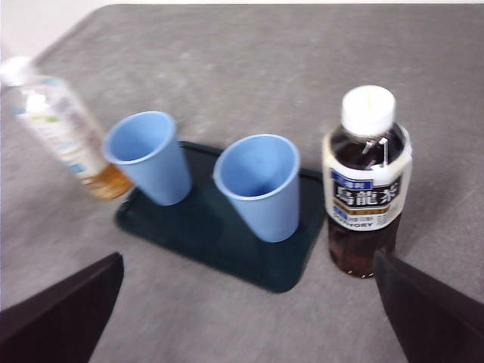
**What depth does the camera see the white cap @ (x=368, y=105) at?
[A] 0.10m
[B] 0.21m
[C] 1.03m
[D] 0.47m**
[B]

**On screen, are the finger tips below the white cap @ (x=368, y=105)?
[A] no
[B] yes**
[B]

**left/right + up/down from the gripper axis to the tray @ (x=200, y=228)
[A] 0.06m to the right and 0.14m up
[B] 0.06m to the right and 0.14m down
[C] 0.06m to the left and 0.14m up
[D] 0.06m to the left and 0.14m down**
[D]

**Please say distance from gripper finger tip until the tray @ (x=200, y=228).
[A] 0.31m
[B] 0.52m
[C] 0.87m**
[A]

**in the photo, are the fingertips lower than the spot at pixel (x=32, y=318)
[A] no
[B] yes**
[A]

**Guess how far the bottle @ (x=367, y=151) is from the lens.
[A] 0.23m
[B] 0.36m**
[A]

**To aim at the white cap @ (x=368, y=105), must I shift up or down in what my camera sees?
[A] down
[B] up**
[B]

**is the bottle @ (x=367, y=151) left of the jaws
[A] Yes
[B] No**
[B]

